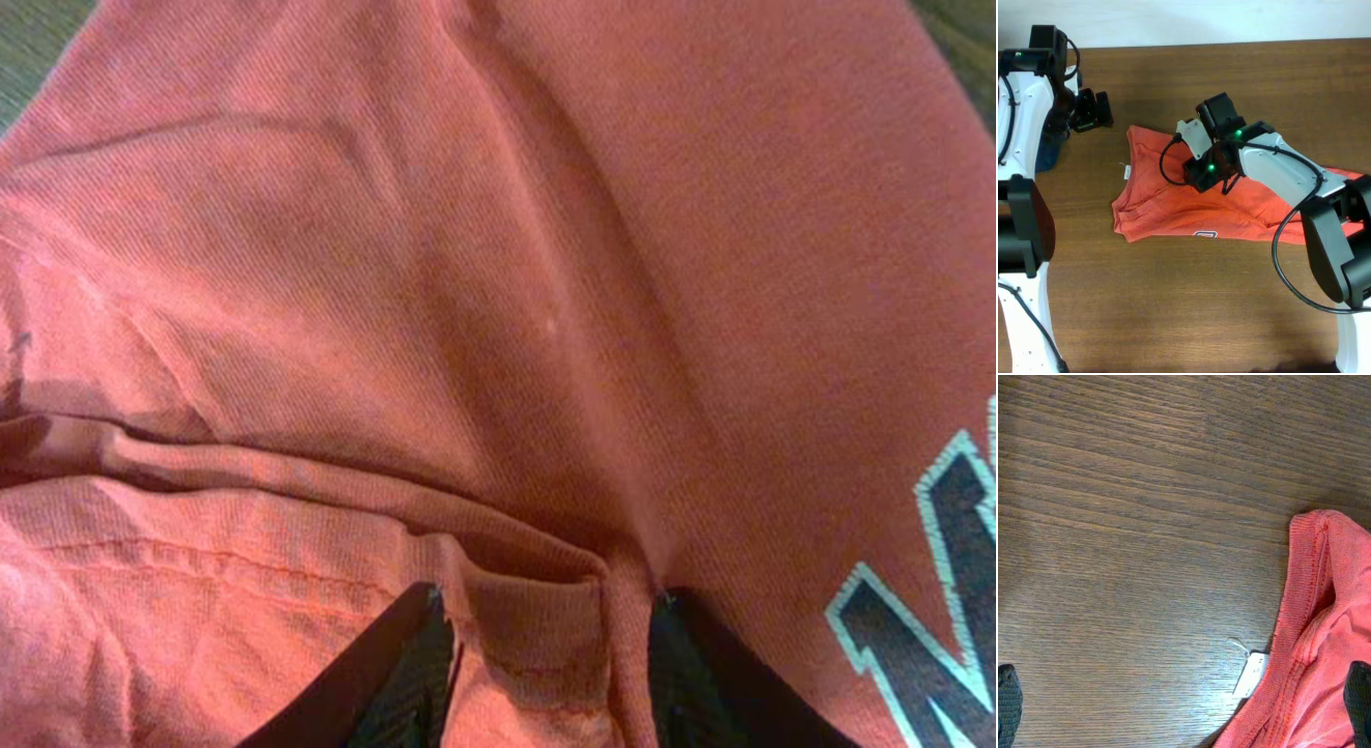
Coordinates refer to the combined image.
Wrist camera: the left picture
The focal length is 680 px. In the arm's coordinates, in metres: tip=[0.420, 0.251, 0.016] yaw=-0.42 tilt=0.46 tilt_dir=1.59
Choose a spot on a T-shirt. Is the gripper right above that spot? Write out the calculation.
T-shirt: pixel (509, 312)
Spot straight below the gripper: (559, 593)
Gap right in the image: about -0.009 m
Gap up in the image: about 0.044 m
Image right, in the arm's axes = (cos(yaw), sin(yaw)) = (cos(-0.42), sin(-0.42)) = (0.913, -0.408)
Image up, in the arm's axes = (-sin(yaw), cos(yaw)) = (0.408, 0.913)
Move = gap right * image right + gap up * image up = -0.009 * (0.913, -0.408) + 0.044 * (0.408, 0.913) = (0.010, 0.044) m
Target = tip + move = (0.420, 0.251) + (0.010, 0.044) = (0.430, 0.295) m
Distance to move = sqrt(0.010^2 + 0.044^2) = 0.045 m
Lined up (within 0.02 m)? 0.045 >= 0.02, so no
